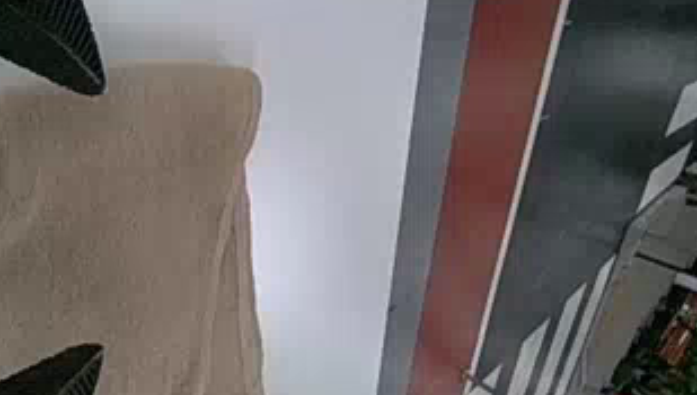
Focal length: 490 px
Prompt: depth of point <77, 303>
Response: It's about 0.28 metres away.

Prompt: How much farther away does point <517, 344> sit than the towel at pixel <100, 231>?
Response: Approximately 4.03 metres.

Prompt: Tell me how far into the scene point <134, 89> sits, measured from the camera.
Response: It's roughly 0.27 metres from the lens.

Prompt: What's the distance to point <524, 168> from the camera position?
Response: About 3.01 metres.

